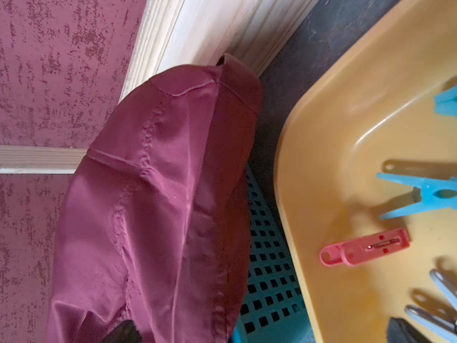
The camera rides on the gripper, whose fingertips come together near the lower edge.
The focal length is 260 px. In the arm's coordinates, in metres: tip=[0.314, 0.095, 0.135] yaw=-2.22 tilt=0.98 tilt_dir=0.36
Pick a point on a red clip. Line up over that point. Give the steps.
Red clip: pixel (352, 252)
Spot straight below the gripper: (404, 273)
Error right in the picture ≈ -0.006 m
Error up in the picture ≈ 0.018 m
Picture right, in the arm's axes = (cos(yaw), sin(yaw)) = (cos(-2.22), sin(-2.22)) = (-0.605, -0.797)
Picture up, in the arm's axes = (-sin(yaw), cos(yaw)) = (0.797, -0.605)
Move = error right × picture right + error up × picture up = -0.006 × (-0.605, -0.797) + 0.018 × (0.797, -0.605) = (0.018, -0.006) m
Target = tip + move = (0.314, 0.095) + (0.018, -0.006) = (0.332, 0.089) m
Length of the move = √(0.018² + (-0.006)²) = 0.019 m
Lined up before the move (within 0.02 m)? 0.019 < 0.02, so yes
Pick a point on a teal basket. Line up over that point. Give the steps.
Teal basket: pixel (273, 325)
Spot straight below the gripper: (404, 273)
Error right in the picture ≈ -0.059 m
Error up in the picture ≈ -0.038 m
Picture right, in the arm's axes = (cos(yaw), sin(yaw)) = (cos(-2.22), sin(-2.22)) = (-0.605, -0.797)
Picture up, in the arm's axes = (-sin(yaw), cos(yaw)) = (0.797, -0.605)
Move = error right × picture right + error up × picture up = -0.059 × (-0.605, -0.797) + (-0.038) × (0.797, -0.605) = (0.005, 0.070) m
Target = tip + move = (0.314, 0.095) + (0.005, 0.070) = (0.319, 0.165) m
Length of the move = √(0.005² + 0.070²) = 0.070 m
Lined up before the move (within 0.02 m)? 0.070 ≥ 0.02, so no
